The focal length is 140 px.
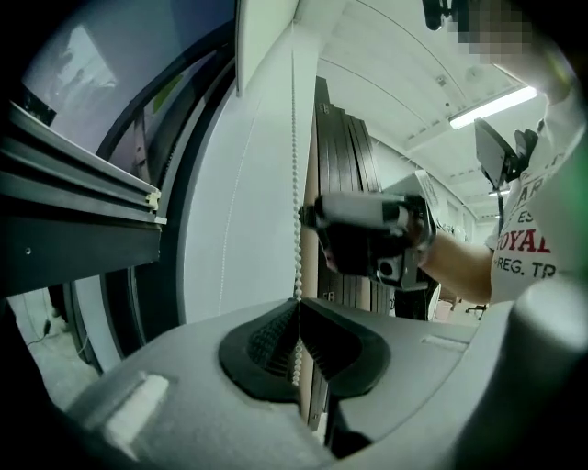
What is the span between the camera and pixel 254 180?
27.9 cm

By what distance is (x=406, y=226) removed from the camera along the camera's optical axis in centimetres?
12.5

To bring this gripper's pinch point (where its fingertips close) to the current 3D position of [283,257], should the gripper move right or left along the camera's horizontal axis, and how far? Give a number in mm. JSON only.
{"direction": "left", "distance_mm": 36}

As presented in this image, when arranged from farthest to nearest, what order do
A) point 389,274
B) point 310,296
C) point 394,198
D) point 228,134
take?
point 310,296 → point 228,134 → point 389,274 → point 394,198

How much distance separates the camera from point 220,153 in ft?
0.86

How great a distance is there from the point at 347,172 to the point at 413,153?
2.44 metres

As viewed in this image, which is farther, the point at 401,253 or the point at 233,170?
the point at 233,170

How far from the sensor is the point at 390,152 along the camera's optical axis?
1868 millimetres

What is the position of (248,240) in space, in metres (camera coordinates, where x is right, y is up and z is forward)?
(-0.098, -0.014, 0.272)

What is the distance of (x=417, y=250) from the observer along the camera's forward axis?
131mm

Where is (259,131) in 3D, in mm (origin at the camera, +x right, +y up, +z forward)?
(-90, 249, 285)

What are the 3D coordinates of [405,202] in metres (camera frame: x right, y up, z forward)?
(0.115, 0.033, 0.121)

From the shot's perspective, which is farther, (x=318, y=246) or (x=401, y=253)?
(x=318, y=246)

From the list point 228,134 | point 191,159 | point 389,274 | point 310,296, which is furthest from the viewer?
point 310,296

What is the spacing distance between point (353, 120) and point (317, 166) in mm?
491

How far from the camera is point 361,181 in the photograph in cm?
54.5

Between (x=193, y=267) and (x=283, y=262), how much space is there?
19.0 cm

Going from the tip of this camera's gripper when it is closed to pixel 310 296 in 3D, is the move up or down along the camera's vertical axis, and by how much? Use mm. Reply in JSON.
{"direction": "down", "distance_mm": 119}

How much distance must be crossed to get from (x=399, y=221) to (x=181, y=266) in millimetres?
359

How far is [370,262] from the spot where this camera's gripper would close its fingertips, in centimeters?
10.0

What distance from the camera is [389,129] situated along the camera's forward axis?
157.5 centimetres

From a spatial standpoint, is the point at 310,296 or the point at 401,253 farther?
the point at 310,296

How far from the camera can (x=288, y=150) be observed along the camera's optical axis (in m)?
0.30

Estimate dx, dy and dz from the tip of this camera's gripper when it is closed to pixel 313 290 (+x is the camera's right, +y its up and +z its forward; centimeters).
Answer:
(4.0, -10.4, 25.4)

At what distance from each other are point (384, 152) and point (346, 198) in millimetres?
2564

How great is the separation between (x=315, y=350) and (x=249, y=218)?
0.25 metres

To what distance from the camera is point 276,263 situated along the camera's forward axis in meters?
0.28
